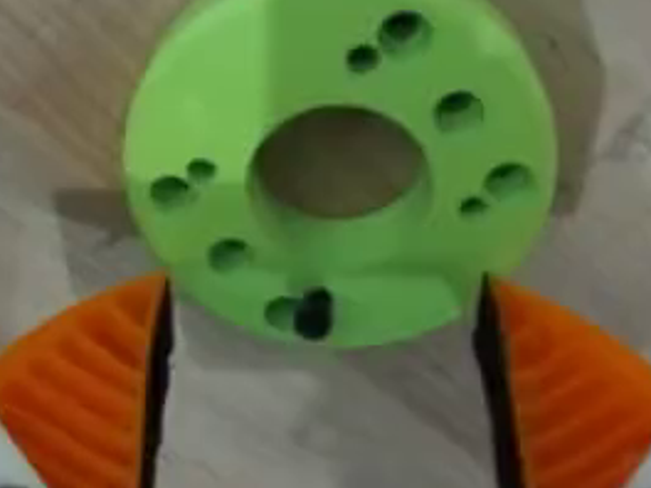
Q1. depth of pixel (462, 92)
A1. 7.1in

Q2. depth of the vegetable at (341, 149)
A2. 7.9in

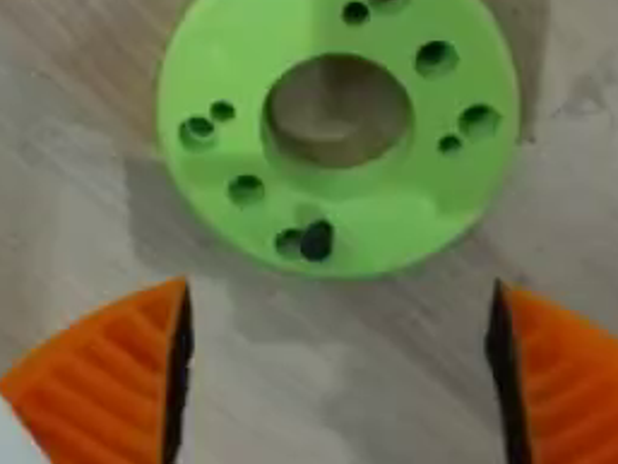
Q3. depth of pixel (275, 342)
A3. 10.8in

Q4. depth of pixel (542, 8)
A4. 8.7in

